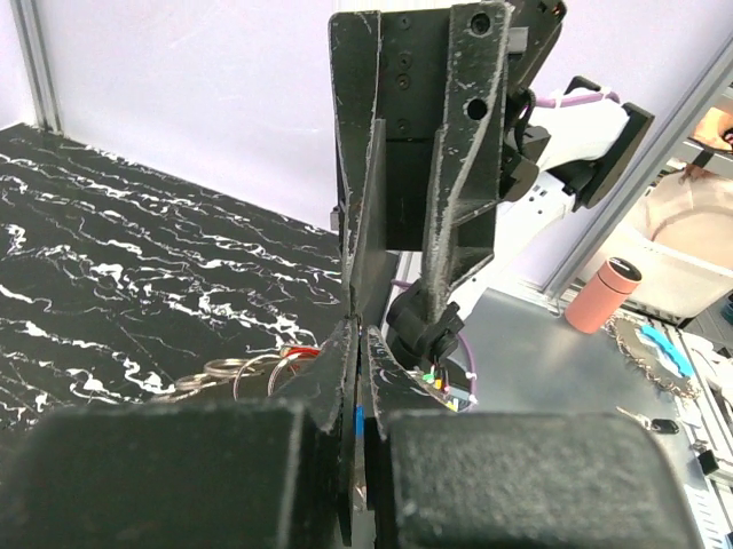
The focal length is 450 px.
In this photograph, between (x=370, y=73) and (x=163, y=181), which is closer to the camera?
(x=370, y=73)

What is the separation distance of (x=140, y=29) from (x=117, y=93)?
133 mm

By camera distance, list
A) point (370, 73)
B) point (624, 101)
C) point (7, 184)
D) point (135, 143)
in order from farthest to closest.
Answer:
point (135, 143) > point (7, 184) > point (624, 101) > point (370, 73)

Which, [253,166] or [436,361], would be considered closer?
[436,361]

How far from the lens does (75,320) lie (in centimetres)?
54.6

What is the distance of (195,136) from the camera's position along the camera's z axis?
810 mm

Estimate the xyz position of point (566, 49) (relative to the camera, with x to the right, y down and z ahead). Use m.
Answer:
(0.278, -0.321, 0.619)

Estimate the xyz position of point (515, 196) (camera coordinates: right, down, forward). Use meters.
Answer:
(0.110, -0.062, 0.332)

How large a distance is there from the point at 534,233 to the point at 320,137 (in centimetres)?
41.7

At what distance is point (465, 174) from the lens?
156 mm

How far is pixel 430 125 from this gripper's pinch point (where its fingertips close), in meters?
0.098

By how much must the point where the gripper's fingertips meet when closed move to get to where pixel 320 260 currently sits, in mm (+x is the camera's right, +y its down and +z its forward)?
(-79, -50, 605)

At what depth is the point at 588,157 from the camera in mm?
457

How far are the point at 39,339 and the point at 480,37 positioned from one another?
57.6cm

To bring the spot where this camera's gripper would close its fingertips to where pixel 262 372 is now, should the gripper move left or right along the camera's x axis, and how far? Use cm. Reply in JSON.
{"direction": "left", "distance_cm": 12.6}

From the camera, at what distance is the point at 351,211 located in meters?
0.160

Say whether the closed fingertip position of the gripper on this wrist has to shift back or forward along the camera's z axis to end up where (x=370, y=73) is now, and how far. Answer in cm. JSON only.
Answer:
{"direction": "forward", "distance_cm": 2.5}

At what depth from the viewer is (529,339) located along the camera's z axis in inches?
29.54

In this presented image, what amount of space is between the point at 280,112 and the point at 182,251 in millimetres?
282

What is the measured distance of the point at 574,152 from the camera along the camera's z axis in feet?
1.391

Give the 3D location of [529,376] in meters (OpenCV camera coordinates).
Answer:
(0.249, 0.152, 0.686)

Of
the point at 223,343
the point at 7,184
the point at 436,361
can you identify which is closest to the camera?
the point at 436,361

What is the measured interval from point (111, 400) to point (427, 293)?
0.478 metres

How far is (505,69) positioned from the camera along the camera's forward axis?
0.168m

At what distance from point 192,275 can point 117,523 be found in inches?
26.28

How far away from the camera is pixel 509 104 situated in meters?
0.279

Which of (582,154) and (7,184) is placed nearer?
(582,154)
